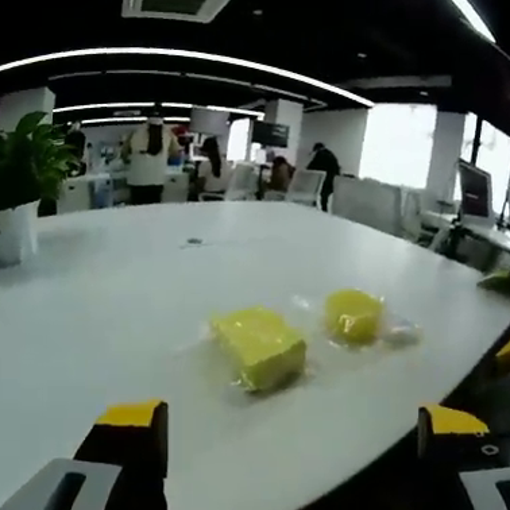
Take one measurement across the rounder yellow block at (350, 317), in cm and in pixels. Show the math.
True size ≈ 7.5 cm
Edges: (325, 317), (382, 317)
Size in the image = 382 - 325 = 57 px
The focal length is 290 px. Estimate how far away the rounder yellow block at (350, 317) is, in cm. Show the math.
Distance from the camera = focal length * true size / size in the image = 290 * 7.5 / 57 = 38.2 cm
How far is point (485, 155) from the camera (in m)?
3.572
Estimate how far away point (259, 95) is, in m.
5.694
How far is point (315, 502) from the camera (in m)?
0.156
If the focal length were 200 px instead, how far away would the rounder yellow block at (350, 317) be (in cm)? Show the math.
Distance from the camera = focal length * true size / size in the image = 200 * 7.5 / 57 = 26.3 cm
